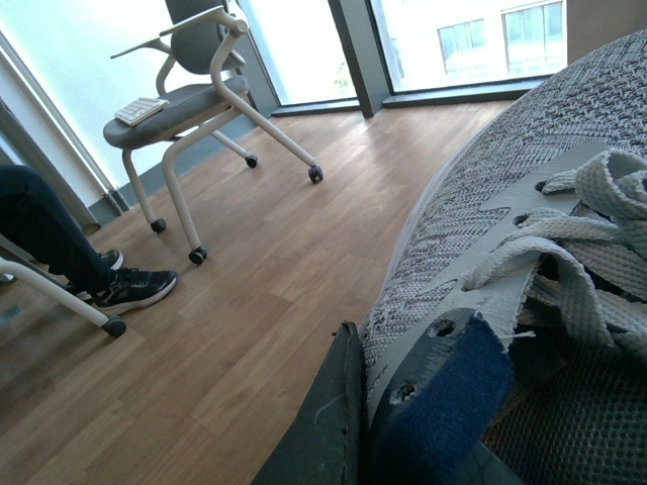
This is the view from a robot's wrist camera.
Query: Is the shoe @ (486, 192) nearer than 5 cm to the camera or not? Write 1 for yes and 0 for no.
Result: 0
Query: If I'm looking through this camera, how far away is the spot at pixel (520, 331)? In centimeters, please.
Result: Maybe 10.1 cm.
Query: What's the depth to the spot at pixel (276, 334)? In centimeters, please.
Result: Close to 95.3 cm.
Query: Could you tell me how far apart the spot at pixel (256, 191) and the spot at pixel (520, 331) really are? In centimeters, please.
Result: I'd say 161.8 cm.
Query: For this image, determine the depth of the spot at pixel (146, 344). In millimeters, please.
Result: That's 1130 mm.
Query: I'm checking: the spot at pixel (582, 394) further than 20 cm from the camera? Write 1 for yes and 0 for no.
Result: 0
